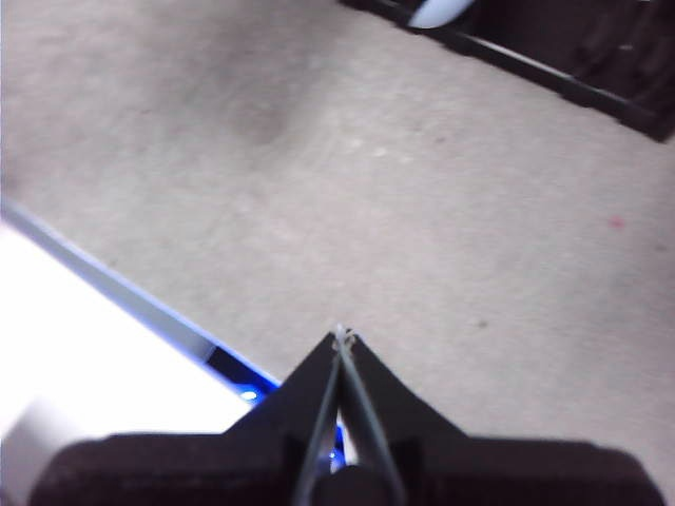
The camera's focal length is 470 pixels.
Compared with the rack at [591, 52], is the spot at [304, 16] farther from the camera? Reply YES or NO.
YES

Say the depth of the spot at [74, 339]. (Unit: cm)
Approximately 45.1 centimetres.

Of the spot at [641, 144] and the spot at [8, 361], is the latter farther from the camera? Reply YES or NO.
YES

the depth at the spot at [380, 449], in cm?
Its depth is about 8.0 centimetres.

